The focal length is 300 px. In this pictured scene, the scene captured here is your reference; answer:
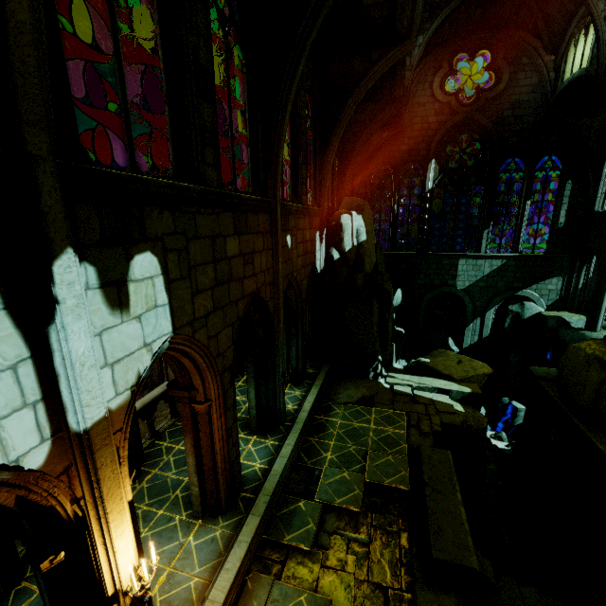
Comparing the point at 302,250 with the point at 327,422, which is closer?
the point at 327,422

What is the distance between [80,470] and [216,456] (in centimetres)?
358

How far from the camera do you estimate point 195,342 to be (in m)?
5.39

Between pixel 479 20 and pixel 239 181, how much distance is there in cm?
2232

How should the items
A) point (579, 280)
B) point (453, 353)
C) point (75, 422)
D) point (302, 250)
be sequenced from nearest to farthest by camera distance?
point (75, 422)
point (302, 250)
point (453, 353)
point (579, 280)

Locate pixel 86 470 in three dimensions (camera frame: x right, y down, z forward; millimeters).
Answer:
(-2452, 1894, 3434)

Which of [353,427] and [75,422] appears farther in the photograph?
[353,427]

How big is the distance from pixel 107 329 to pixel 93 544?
2.59 metres

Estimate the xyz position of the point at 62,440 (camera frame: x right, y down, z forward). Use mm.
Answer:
(-2544, 1455, 3199)

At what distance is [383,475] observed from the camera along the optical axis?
821cm

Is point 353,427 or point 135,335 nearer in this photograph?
point 135,335

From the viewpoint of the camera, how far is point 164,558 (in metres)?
6.06

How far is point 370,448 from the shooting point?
30.9 feet

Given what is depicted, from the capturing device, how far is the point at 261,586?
18.8 feet

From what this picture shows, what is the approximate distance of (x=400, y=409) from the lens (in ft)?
37.6

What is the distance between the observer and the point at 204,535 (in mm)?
6496

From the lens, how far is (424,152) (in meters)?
22.2

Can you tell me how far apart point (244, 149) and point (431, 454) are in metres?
9.71

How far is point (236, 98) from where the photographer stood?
25.1 feet

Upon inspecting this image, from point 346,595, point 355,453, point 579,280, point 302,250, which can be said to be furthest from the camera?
point 579,280

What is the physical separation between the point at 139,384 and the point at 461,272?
956 inches

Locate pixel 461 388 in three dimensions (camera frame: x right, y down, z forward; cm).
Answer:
(656, 354, 1253)

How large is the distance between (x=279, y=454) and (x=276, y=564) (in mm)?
2571
